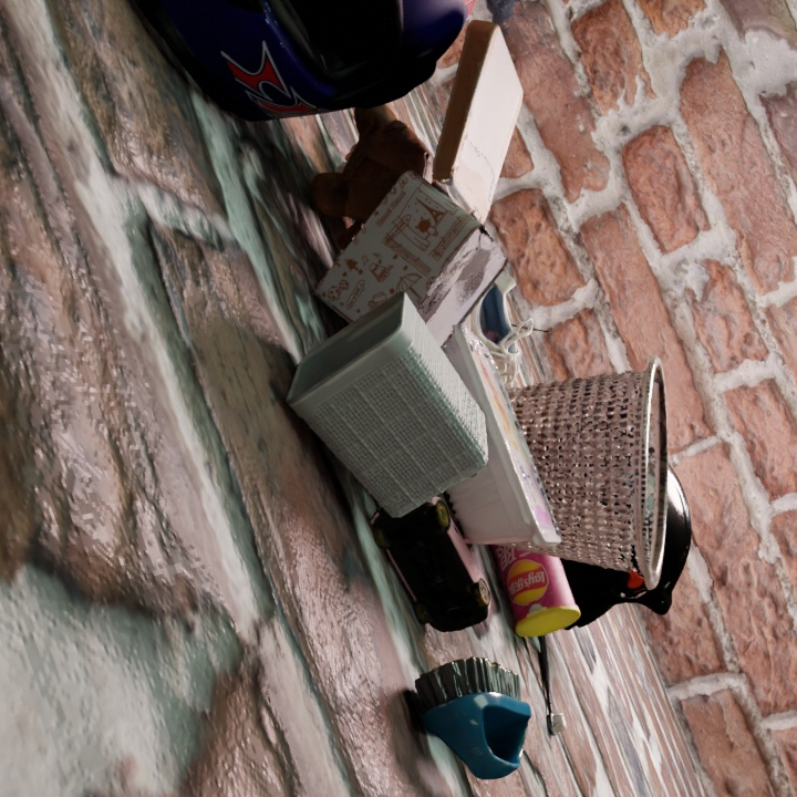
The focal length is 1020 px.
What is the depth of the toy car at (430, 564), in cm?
72.9
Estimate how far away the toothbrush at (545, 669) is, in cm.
112.0
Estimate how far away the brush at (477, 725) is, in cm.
68.0
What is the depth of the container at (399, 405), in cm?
67.2
